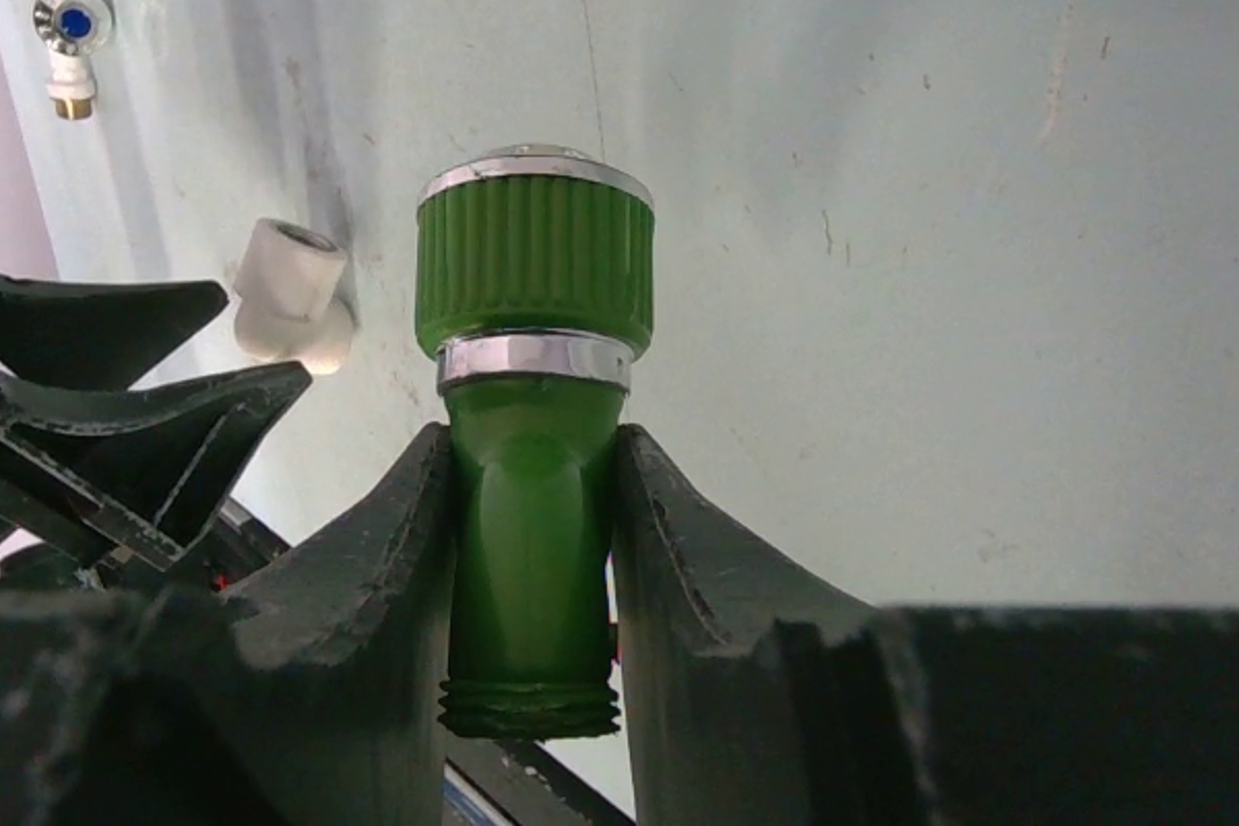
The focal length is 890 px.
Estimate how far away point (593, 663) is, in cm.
11.6
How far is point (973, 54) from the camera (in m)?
0.163
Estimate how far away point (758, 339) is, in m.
0.219
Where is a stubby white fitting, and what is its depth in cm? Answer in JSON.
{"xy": [292, 321], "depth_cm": 34.7}
